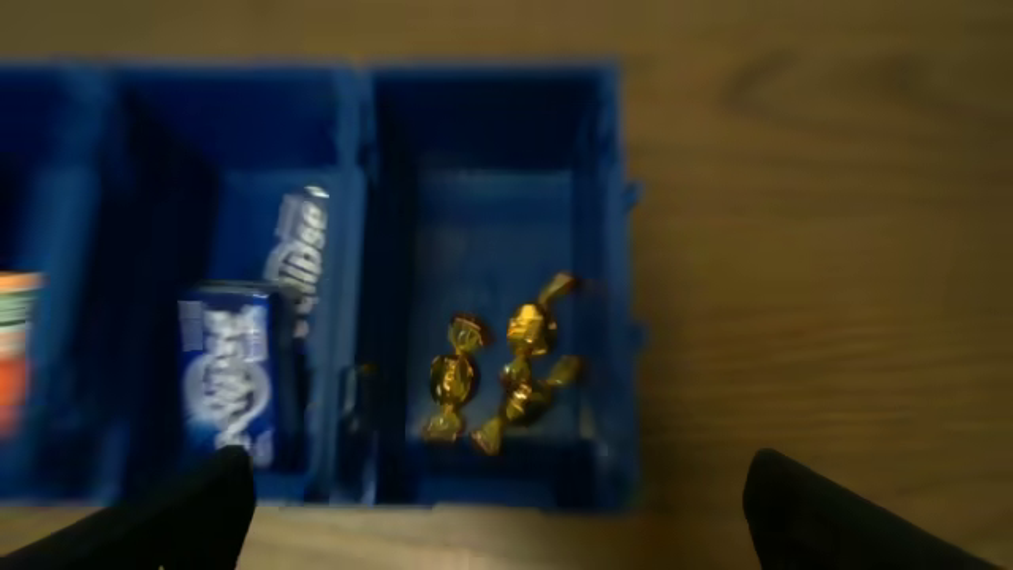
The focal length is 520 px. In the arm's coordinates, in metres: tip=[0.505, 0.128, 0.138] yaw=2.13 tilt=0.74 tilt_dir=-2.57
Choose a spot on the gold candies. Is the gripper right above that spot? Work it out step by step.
Gold candies: pixel (526, 396)
Where the gripper would land: (506, 430)
Offset right in the picture ≈ 0.009 m
Offset up in the picture ≈ 0.016 m
Picture right, in the arm's axes = (cos(yaw), sin(yaw)) = (cos(2.13), sin(2.13)) = (-0.531, 0.848)
Picture up, in the arm's axes = (-sin(yaw), cos(yaw)) = (-0.848, -0.531)
Move = offset right * picture right + offset up * picture up = 0.009 * (-0.531, 0.848) + 0.016 * (-0.848, -0.531) = (-0.018, -0.001) m
Target = tip + move = (0.505, 0.128) + (-0.018, -0.001) = (0.487, 0.127) m
Length of the move = sqrt((-0.018)^2 + (-0.001)^2) = 0.018 m
Lined up (within 0.02 m)? 0.018 < 0.02, so yes
